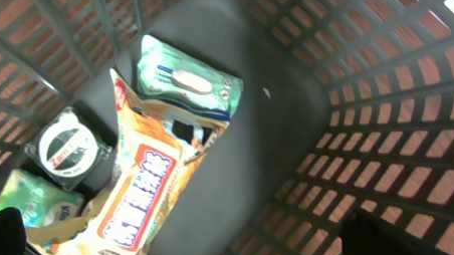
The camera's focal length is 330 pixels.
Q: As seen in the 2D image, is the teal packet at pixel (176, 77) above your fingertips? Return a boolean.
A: True.
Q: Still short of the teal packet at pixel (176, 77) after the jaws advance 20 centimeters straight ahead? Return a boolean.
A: true
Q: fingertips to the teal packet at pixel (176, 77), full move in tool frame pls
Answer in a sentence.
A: Shift 0.3 centimeters left, 4.5 centimeters down and 24.8 centimeters forward.
